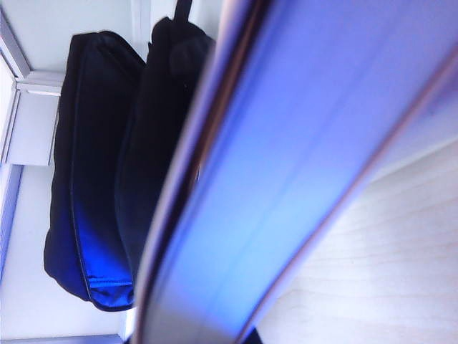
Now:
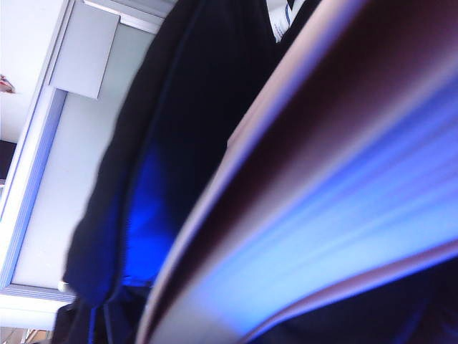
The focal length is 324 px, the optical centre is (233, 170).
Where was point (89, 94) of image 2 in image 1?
[41, 163]
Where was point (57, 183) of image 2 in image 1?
[22, 245]
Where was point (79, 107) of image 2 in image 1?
[34, 177]
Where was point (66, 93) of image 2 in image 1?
[22, 167]
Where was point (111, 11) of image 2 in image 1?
[52, 94]
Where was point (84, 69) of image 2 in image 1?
[35, 144]
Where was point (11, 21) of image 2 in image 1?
out of view
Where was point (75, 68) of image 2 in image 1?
[26, 145]
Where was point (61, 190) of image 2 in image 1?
[26, 250]
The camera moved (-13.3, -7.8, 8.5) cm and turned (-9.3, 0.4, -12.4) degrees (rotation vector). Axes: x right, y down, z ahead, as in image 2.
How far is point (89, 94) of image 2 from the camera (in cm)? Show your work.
Match in image 1: (41, 163)
Lens distortion: small
Without the rotation = (41, 163) rotated by (9.3, -0.4, 12.4) degrees = (45, 67)
Parallax in x = 45 - 89 = -44 px
Pixels from centre = 45 - 233 = -188 px
Depth = (focal length * move right - pixels from centre * move ahead) / parallax = (324 * (-13.3) - (-188) * 8.5) / (-44) = (-4309.2 - (-1598)) / (-44) = -2711.2 / (-44) = 61.6 cm
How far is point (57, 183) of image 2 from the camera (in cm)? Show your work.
Match in image 1: (22, 245)
Lens distortion: small
Without the rotation = (22, 245) rotated by (9.3, -0.4, 12.4) degrees = (16, 145)
Parallax in x = 16 - 57 = -41 px
Pixels from centre = 16 - 233 = -217 px
Depth = (focal length * move right - pixels from centre * move ahead) / parallax = (324 * (-13.3) - (-217) * 8.5) / (-41) = (-4309.2 - (-1844.5)) / (-41) = -2464.7 / (-41) = 60.1 cm
